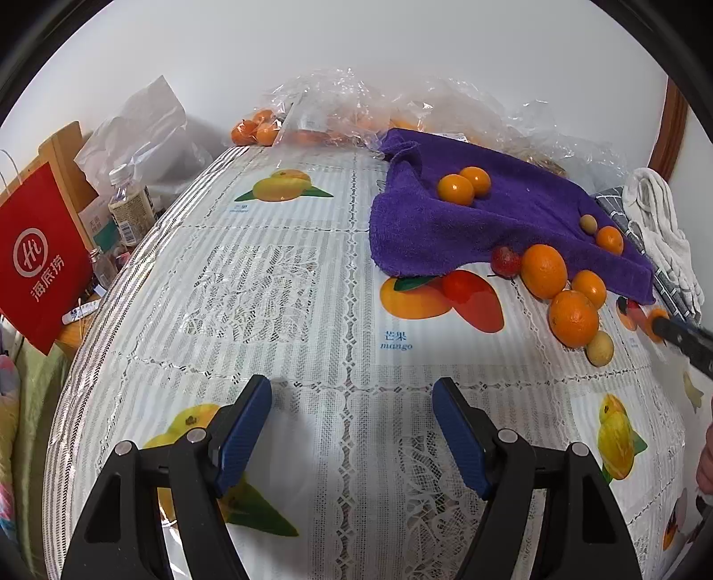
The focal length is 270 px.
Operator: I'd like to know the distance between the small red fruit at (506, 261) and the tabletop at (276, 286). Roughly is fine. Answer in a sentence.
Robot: In the real scene, the small red fruit at (506, 261) and the tabletop at (276, 286) are separated by 16 cm, point to point.
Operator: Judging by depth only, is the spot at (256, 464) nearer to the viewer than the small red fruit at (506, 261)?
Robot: Yes
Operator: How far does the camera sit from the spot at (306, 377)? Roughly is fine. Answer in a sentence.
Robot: From the viewpoint of this photo, the spot at (306, 377) is 12 cm away.
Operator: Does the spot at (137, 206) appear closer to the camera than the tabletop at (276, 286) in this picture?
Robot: No
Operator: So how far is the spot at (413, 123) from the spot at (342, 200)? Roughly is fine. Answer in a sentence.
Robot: Taking depth into account, the spot at (413, 123) and the spot at (342, 200) are 21 cm apart.
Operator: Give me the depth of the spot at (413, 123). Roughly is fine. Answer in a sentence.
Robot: By my estimate, the spot at (413, 123) is 31 cm from the camera.
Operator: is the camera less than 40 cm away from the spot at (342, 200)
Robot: Yes
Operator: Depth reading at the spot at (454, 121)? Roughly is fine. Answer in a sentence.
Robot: The distance from the camera to the spot at (454, 121) comes out to 32 cm.
